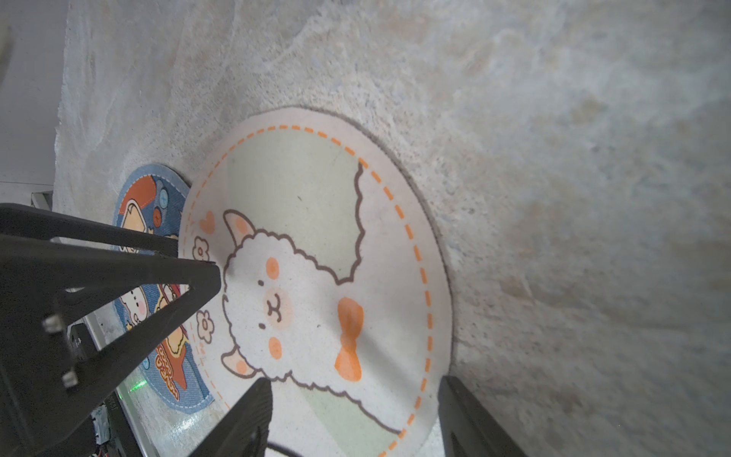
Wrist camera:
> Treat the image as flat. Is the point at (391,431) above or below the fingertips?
below
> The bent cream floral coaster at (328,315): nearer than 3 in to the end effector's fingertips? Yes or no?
yes
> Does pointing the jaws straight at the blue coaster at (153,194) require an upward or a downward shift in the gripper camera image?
up
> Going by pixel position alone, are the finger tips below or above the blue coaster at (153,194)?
below
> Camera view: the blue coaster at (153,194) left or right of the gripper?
left
